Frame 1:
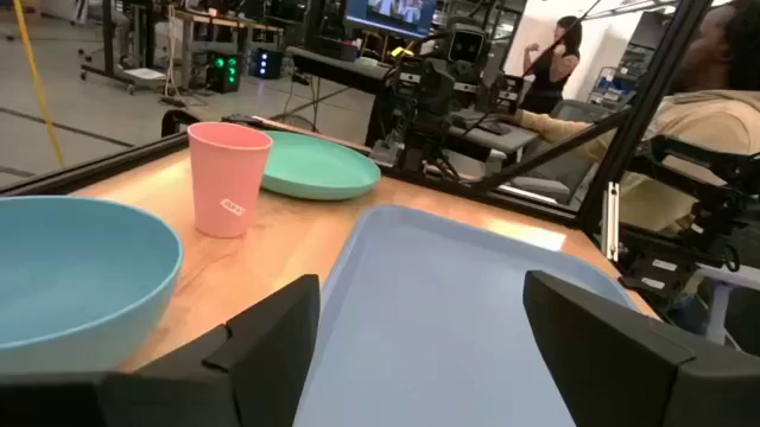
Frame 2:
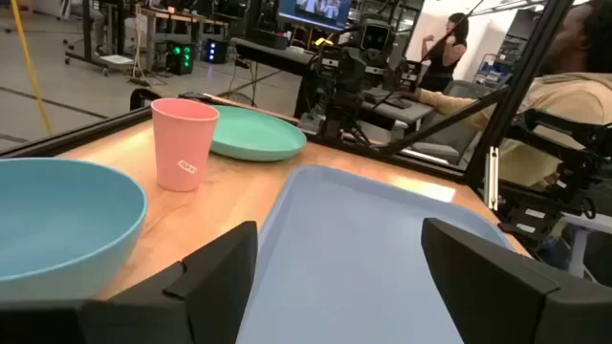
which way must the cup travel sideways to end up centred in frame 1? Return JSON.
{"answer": "right"}
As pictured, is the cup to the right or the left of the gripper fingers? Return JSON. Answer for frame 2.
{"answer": "left"}
